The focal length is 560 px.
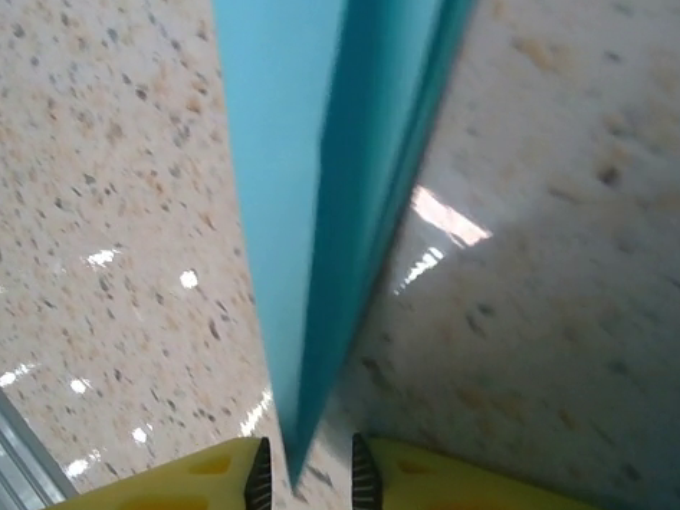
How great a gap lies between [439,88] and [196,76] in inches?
1.76

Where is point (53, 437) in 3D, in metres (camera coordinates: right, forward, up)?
(-0.095, 0.180, -0.061)

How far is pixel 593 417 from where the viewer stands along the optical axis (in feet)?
0.228

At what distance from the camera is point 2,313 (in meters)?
0.178

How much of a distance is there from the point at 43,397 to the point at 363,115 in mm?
156

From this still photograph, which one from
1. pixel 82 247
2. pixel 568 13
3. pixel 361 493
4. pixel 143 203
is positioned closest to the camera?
pixel 568 13

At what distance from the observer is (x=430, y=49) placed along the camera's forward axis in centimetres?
6.7

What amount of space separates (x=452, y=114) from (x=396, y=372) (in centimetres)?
3.9

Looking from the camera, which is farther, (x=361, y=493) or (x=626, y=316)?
(x=361, y=493)

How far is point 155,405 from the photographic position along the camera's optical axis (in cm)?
13.2

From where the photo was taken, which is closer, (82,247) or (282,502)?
(282,502)

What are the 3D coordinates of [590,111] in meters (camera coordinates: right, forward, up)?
(0.026, 0.060, 0.015)

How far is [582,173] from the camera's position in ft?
0.205

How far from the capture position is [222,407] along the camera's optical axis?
0.380 feet

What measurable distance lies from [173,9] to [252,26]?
20mm

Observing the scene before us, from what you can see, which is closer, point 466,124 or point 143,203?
point 466,124

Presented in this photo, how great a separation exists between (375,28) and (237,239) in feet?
0.146

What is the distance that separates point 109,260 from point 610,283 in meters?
0.104

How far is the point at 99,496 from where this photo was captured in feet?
0.220

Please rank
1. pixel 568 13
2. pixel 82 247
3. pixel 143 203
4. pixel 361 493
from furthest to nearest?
pixel 82 247 > pixel 143 203 > pixel 361 493 > pixel 568 13

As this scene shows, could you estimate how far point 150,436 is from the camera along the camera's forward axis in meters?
0.138

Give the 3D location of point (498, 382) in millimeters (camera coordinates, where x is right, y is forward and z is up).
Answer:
(21, 76, -17)

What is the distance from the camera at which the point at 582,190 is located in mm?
63
